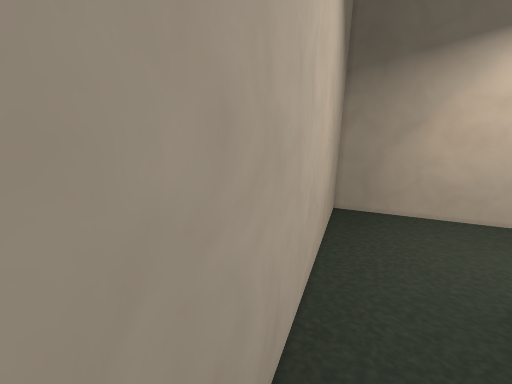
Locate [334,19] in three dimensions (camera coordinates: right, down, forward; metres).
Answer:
(0.499, -1.097, 2.067)

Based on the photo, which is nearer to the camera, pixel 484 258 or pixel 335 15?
pixel 335 15

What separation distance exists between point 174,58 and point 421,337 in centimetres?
176.8

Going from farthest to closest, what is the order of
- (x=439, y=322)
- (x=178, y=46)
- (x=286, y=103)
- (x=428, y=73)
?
1. (x=428, y=73)
2. (x=439, y=322)
3. (x=286, y=103)
4. (x=178, y=46)

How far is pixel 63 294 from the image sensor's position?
0.29 meters

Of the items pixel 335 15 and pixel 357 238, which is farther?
pixel 357 238

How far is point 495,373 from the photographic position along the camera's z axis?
1402 millimetres

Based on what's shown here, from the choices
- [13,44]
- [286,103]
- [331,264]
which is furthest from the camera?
[331,264]

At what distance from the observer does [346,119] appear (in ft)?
12.65

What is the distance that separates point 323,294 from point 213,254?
1.56 m

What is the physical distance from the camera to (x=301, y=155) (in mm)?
1414

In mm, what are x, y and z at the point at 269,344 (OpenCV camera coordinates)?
(49, 555, 1182)

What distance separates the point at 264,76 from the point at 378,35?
342.7 cm

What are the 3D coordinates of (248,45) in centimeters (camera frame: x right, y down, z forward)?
(-1.5, -29.8, 66.2)

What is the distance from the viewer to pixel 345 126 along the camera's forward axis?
152.57 inches

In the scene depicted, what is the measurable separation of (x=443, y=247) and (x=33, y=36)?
3.27 m

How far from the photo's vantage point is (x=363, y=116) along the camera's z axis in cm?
379.4

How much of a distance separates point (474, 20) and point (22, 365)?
4.32 metres

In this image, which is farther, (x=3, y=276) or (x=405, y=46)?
(x=405, y=46)

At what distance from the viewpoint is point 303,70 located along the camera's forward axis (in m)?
1.25

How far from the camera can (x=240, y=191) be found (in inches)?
27.88

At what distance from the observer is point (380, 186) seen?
3882 mm

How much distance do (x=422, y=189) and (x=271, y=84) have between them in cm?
346.2
